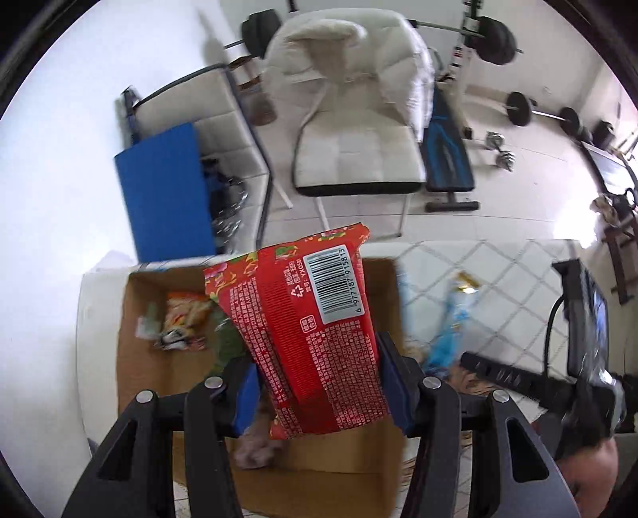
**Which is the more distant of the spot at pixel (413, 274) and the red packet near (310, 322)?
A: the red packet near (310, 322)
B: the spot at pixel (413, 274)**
B: the spot at pixel (413, 274)

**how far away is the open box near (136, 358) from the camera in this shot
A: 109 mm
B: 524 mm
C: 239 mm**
C: 239 mm

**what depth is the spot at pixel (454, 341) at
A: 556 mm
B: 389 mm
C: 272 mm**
C: 272 mm

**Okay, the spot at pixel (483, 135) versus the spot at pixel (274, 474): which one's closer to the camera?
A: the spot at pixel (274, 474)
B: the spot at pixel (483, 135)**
A: the spot at pixel (274, 474)

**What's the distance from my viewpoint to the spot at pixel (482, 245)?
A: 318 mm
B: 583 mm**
A: 318 mm

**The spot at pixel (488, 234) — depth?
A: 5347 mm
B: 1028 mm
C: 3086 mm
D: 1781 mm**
B: 1028 mm

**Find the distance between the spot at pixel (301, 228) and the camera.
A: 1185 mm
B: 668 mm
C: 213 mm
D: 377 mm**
A: 1185 mm

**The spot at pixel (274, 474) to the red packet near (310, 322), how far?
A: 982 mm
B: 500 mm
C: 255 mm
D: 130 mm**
C: 255 mm

